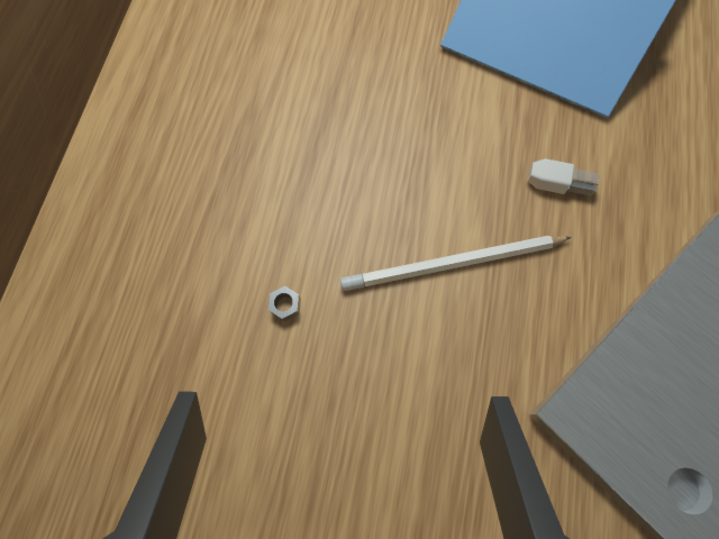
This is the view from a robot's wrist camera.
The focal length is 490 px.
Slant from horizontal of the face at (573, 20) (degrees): 30
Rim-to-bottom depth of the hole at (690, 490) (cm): 1.0
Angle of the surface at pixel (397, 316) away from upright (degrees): 90
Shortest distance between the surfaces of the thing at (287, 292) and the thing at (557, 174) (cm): 15.0
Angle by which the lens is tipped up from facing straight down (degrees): 18
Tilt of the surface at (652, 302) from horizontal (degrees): 0
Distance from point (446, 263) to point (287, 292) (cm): 9.0
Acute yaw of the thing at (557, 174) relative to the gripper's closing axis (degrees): 14
